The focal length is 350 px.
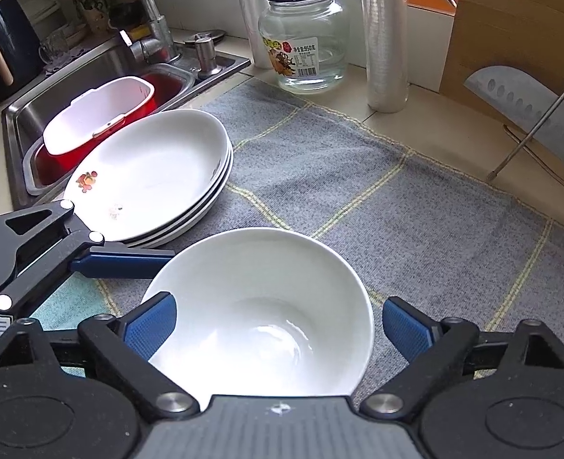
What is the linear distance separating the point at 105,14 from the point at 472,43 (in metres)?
1.039

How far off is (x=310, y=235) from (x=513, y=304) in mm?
171

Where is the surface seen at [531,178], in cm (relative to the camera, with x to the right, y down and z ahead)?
(24.0, -4.6, 28.1)

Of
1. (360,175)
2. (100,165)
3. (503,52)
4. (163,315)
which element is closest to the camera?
(163,315)

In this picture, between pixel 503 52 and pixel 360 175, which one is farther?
pixel 360 175

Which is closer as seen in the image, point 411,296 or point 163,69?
point 411,296

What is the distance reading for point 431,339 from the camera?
0.094m

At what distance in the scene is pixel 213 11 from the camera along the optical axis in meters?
0.612

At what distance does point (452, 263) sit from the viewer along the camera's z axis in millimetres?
247

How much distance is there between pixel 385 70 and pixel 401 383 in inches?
14.02

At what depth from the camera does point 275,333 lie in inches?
6.52

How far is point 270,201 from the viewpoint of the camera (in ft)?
1.028

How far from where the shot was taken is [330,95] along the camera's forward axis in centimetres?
42.0

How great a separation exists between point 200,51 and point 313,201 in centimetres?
35.3

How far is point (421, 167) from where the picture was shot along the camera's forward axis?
31.0cm

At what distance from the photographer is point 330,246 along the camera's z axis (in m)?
0.280

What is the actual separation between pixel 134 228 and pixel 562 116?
15.45 inches

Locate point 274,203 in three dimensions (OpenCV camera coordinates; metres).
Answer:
(-0.007, -0.023, 0.314)

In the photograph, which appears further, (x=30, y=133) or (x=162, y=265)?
(x=30, y=133)

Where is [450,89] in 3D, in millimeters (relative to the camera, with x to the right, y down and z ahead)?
(157, -129, 288)

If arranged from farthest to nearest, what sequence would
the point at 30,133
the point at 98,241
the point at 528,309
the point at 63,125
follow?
1. the point at 30,133
2. the point at 63,125
3. the point at 528,309
4. the point at 98,241

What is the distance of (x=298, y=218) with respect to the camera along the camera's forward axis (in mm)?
304

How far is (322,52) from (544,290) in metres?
0.344
